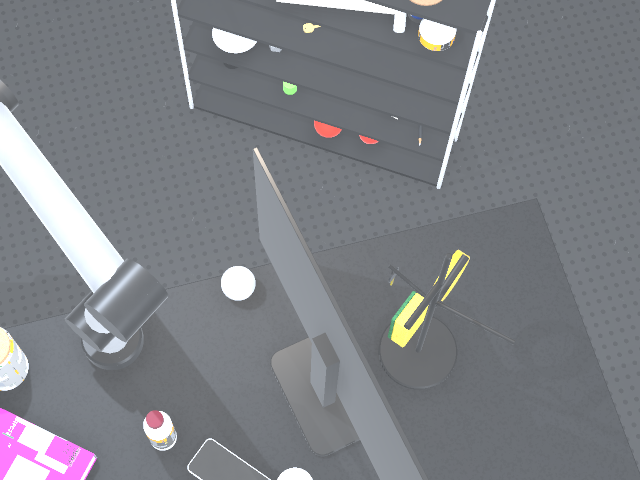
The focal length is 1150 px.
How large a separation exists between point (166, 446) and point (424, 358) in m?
0.509

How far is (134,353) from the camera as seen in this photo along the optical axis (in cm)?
216.6

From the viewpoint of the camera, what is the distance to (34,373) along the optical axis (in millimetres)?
2180

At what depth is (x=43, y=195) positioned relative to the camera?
1863 millimetres

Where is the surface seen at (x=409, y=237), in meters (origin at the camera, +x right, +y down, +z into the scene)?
(0.178, -0.005, 2.301)

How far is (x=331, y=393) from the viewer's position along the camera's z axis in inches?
82.07

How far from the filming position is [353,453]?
2.133 metres

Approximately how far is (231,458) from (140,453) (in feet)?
0.554

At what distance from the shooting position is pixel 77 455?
209.0cm

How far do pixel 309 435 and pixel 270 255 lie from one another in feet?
1.123

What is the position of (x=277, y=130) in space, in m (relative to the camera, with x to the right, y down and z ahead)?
(-0.120, -0.310, 3.267)

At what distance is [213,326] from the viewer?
7.291 ft

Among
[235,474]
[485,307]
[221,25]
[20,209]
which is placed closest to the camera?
[235,474]

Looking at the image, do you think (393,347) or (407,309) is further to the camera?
(393,347)

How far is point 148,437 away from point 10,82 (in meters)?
1.610

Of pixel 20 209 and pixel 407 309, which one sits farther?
pixel 20 209

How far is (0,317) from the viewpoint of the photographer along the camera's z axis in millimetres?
3053
